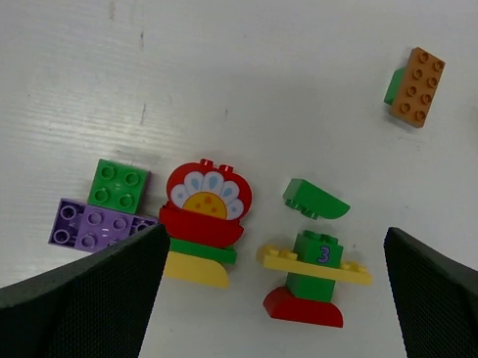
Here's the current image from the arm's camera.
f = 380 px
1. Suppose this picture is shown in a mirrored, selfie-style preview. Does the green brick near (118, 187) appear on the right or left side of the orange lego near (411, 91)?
right
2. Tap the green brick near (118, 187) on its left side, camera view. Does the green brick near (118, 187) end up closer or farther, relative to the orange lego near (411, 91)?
closer
